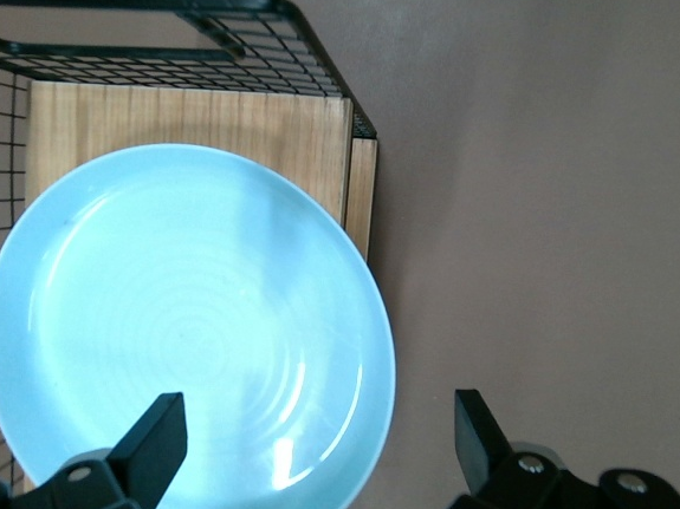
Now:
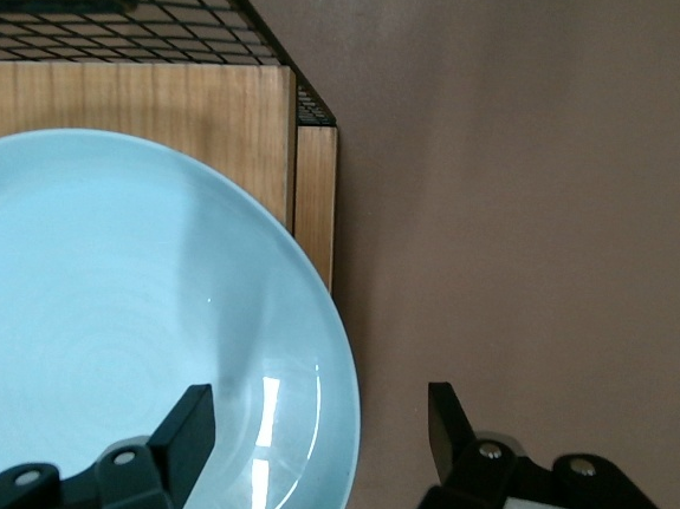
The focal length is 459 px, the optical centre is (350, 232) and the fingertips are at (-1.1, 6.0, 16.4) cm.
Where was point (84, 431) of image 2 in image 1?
[167, 385]
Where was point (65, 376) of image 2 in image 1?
[155, 339]
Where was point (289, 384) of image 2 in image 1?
[336, 357]
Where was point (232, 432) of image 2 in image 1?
[287, 392]
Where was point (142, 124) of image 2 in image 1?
[228, 140]
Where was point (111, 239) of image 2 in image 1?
[198, 230]
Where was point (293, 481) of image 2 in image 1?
[335, 436]
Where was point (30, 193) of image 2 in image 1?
[139, 191]
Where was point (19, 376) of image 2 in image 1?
[118, 337]
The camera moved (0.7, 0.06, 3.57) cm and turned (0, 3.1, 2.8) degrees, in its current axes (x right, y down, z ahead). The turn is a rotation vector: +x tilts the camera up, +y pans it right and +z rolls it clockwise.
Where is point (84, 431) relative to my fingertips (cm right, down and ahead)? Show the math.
In image 1: (167, 385)
Lens distortion: small
Without the rotation = (167, 385) rotated by (0, -3.1, -2.8) degrees = (146, 398)
Parallax in x = 146 - 84 = 62 px
Pixels from centre = 146 - 350 = -204 px
Depth = (focal length · move right - pixels from centre · move ahead) / parallax = (459 · 0.7 - (-204) · 3.57) / 62 = (321.3 - (-728.28)) / 62 = 1049.58 / 62 = 16.9 cm
Right of the camera ≈ -9.9 cm
Down from the camera ≈ 7.5 cm
Offset = (right, down, depth) - fingertips = (-9.9, 7.5, 16.9) - (-1.1, 6.0, 16.4) = (-8.8, 1.5, 0.5) cm
Would the fingertips close on that exact spot? no
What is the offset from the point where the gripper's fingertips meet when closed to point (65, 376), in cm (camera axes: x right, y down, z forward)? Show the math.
In image 1: (155, 339)
Lens distortion: small
Without the rotation = (155, 339) rotated by (0, -3.1, -2.8) degrees = (131, 352)
Parallax in x = 131 - 65 = 66 px
Pixels from centre = 131 - 350 = -219 px
Depth = (focal length · move right - pixels from centre · move ahead) / parallax = (459 · 0.7 - (-219) · 3.57) / 66 = (321.3 - (-781.83)) / 66 = 1103.13 / 66 = 16.7 cm
Right of the camera = (x - centre x) · depth / focal length = (65 - 350) · 16.7 / 459 = -10.4 cm
Down from the camera = (y - centre y) · depth / focal length = (376 - 232) · 16.7 / 459 = 5.2 cm
Offset = (right, down, depth) - fingertips = (-10.4, 5.2, 16.7) - (-1.1, 6.0, 16.4) = (-9.3, -0.8, 0.3) cm
Would the fingertips close on that exact spot? no
